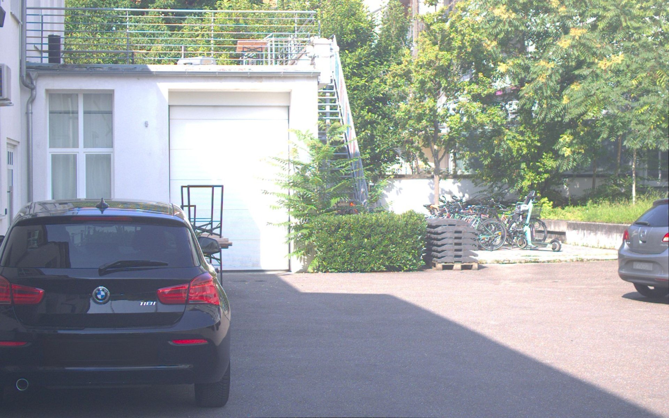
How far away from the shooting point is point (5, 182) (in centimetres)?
1993

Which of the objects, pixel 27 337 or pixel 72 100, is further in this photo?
pixel 72 100

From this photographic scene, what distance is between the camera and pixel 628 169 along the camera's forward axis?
32.3m

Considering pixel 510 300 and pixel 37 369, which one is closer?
pixel 37 369

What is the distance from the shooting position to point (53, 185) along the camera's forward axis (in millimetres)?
23197

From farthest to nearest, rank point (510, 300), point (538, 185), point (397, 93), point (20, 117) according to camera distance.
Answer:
1. point (397, 93)
2. point (538, 185)
3. point (20, 117)
4. point (510, 300)

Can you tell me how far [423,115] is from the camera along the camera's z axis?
30731mm

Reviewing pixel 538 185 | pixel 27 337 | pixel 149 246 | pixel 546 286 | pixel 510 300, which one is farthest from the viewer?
pixel 538 185

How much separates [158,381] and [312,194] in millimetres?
16218

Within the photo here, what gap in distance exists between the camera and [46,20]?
27844mm

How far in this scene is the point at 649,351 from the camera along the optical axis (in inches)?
447

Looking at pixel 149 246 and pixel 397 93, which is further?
pixel 397 93

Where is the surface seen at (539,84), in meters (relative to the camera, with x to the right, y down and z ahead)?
(5.37, -3.10, 30.98)

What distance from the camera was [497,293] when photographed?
17892mm

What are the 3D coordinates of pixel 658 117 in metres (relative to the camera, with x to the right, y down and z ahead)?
(7.76, -2.07, 28.40)

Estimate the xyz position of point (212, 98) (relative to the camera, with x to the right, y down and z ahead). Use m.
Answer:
(-2.43, -2.13, 24.15)

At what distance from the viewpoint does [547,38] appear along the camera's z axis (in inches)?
1285

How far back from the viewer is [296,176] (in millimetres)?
24163

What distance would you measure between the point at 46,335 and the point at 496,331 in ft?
21.5

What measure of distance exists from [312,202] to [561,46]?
11.0 metres

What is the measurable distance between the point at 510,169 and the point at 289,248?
35.9ft

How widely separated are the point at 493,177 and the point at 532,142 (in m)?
1.95

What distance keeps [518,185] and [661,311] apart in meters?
21.1
